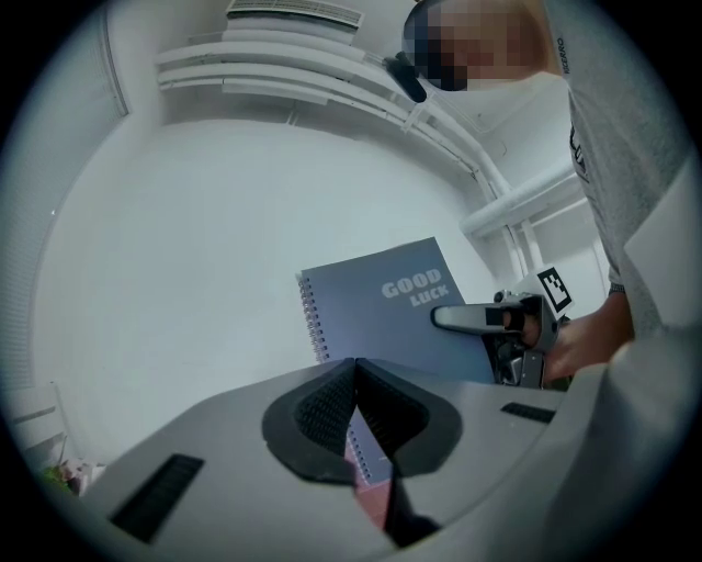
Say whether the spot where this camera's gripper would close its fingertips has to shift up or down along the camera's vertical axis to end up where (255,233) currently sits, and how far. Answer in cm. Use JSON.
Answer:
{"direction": "up", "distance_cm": 25.3}

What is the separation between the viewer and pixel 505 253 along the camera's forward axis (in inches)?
52.68

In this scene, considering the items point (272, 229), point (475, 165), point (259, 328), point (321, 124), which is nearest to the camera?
point (259, 328)

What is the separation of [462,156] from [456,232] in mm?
871

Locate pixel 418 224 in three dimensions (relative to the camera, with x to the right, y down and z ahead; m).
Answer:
(0.489, -0.389, 1.133)

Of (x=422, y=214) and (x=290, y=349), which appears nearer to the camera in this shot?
(x=290, y=349)

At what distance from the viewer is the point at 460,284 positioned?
1154mm

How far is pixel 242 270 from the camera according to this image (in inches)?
23.95

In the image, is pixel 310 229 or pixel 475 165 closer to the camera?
pixel 310 229

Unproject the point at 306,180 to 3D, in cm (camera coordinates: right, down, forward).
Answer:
(-26.1, -56.5, 86.7)

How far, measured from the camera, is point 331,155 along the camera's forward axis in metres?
1.007

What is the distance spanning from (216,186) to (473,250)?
1994 millimetres

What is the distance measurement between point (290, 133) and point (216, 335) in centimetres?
133.7

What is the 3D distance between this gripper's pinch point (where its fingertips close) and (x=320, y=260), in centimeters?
68.7

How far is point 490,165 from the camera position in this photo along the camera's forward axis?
40.99 inches

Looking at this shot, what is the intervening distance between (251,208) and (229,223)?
130mm

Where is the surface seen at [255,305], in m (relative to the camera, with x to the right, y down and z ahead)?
(-0.379, 0.111, 0.594)

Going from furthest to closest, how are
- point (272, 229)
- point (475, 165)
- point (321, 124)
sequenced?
point (475, 165), point (321, 124), point (272, 229)

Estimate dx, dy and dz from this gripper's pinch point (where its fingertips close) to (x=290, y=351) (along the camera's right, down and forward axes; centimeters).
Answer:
(-25.1, 24.1, 49.3)

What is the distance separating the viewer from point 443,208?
4.444ft

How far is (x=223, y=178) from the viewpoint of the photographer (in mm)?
663

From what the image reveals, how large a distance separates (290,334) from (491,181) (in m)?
2.164

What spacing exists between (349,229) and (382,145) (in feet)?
3.560

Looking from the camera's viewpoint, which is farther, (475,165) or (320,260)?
(475,165)

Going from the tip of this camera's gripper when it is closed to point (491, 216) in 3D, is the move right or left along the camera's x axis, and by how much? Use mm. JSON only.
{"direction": "right", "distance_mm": 1223}

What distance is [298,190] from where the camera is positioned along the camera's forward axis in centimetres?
82.7

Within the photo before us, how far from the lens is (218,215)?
61.4 centimetres
